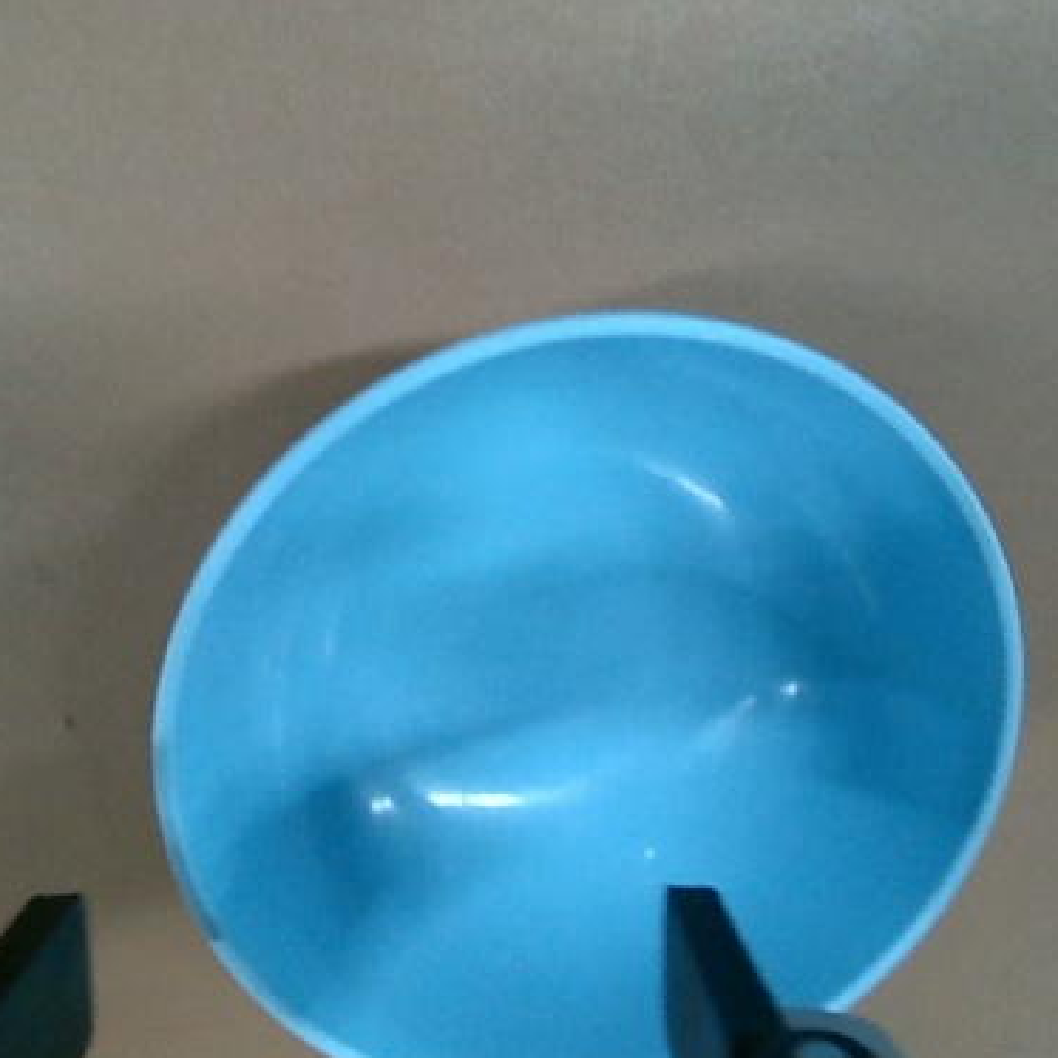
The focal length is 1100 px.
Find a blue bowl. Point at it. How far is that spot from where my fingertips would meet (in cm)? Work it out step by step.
Where the fingertips would meet: at (379, 923), depth: about 16.4 cm
Blue bowl: at (619, 608), depth: about 21.6 cm
Ahead = object depth - fingertip depth = 21.6 - 16.4 = 5.2 cm
Right of the fingertips: about 4.4 cm
Down from the fingertips: about -4.3 cm
Total distance = sqrt(ahead^2 + right^2 + down^2) = sqrt(5.2^2 + 4.4^2 + (-4.3)^2) = 8.1 cm
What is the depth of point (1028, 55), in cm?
20.5
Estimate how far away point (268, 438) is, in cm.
21.0
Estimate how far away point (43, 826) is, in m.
0.227
